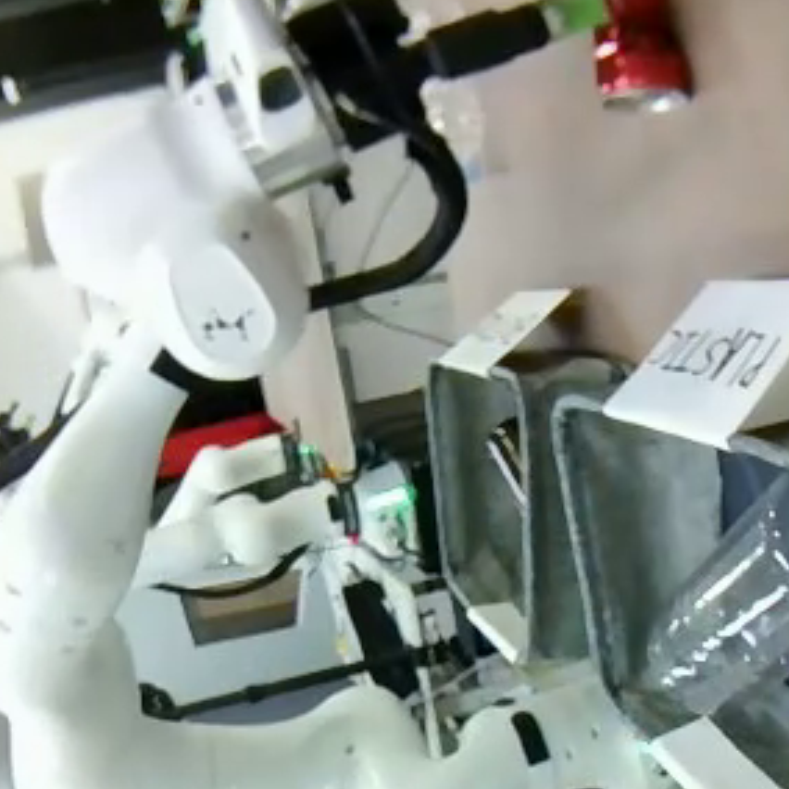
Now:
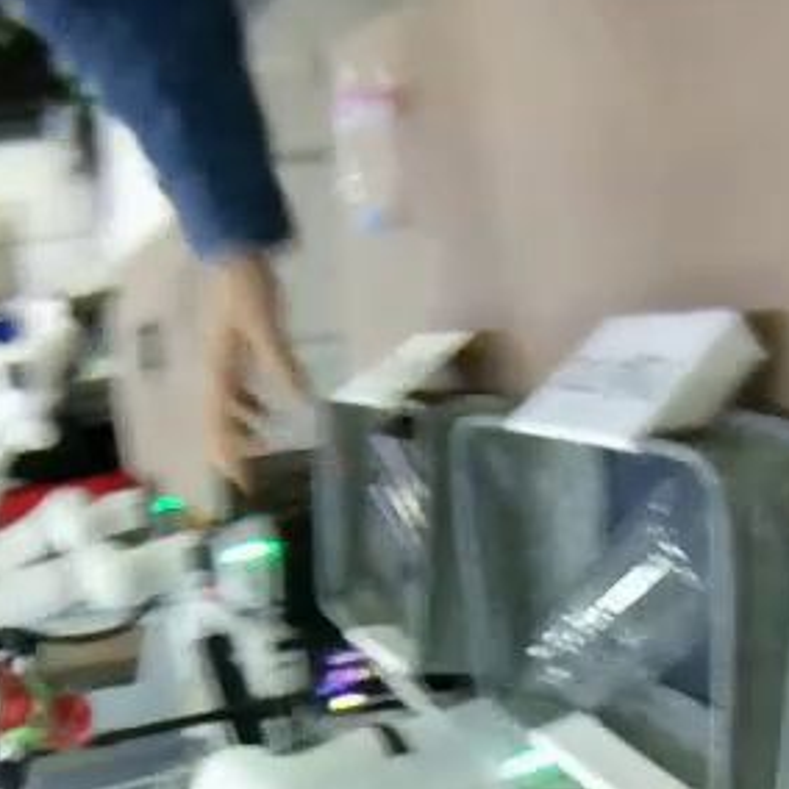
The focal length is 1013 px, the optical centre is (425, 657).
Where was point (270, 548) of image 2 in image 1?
[404, 496]
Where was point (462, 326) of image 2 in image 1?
[562, 282]
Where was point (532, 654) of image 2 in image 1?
[651, 651]
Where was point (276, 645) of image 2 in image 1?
[423, 591]
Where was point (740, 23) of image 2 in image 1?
out of view
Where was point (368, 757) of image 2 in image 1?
[495, 733]
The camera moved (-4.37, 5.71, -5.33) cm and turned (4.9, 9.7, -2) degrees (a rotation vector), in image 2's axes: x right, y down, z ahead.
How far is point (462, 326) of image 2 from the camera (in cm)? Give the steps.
Same point in image 1: (562, 282)
Lens distortion: too large to triangulate
Depth ≈ 86.4 cm
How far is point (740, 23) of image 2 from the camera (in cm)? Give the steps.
Same point in image 1: out of view, so can't triangulate
Depth ≈ 46.6 cm
